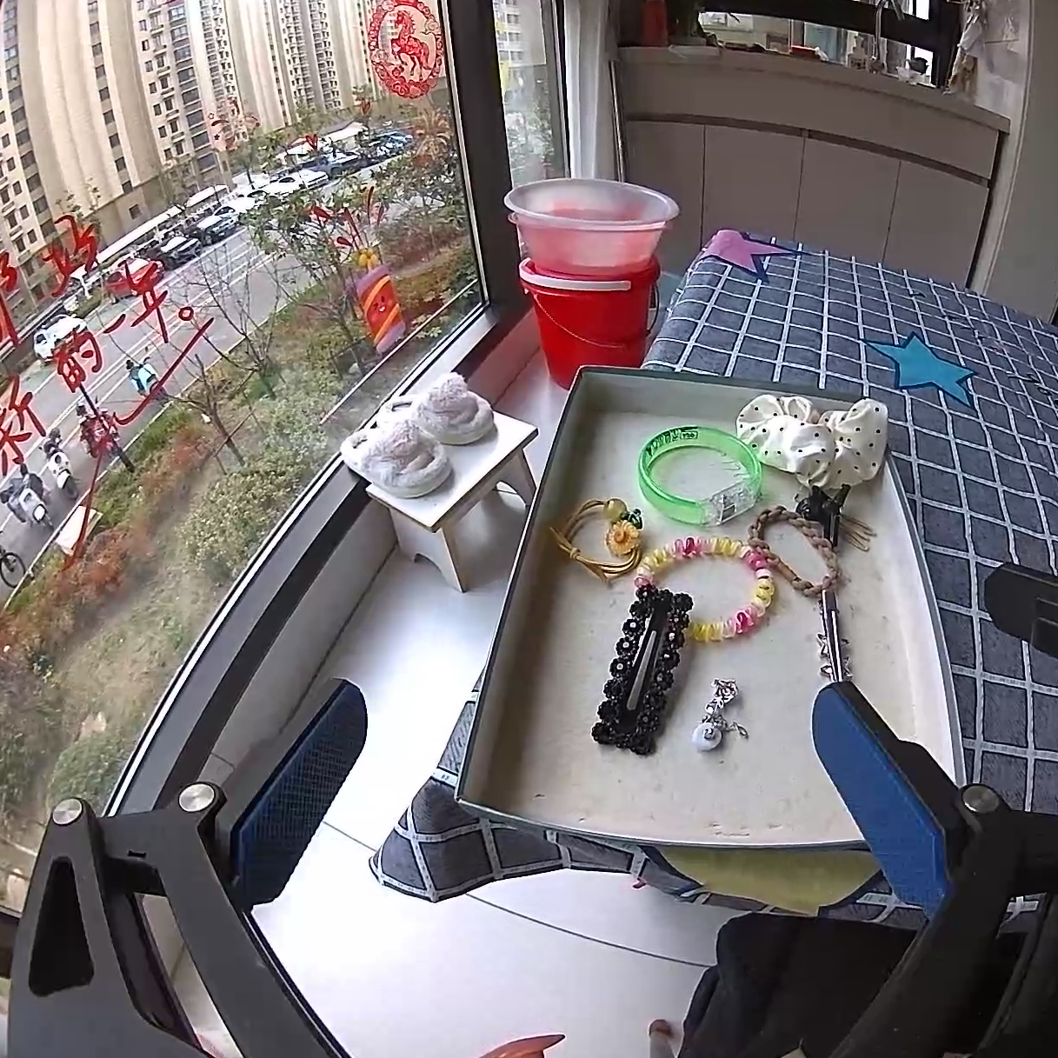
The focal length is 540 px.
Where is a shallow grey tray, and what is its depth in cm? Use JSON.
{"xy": [536, 768], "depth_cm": 22.0}
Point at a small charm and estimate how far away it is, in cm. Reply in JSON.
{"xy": [715, 725], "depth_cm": 22.3}
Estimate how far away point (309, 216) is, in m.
0.691
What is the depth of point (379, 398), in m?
1.021
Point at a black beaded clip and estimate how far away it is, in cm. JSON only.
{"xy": [652, 635], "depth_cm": 24.6}
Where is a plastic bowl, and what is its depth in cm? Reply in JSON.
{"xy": [580, 227], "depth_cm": 96.9}
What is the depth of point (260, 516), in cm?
78.7
